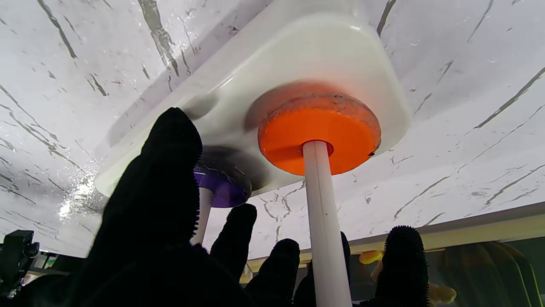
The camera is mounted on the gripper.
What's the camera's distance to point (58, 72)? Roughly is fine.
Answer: 133 mm
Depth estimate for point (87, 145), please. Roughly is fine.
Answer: 192 mm
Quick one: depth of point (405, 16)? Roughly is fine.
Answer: 99 mm
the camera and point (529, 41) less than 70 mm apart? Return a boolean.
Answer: false
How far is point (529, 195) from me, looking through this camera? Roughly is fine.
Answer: 217 mm
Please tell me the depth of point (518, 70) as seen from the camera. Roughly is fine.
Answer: 115 mm
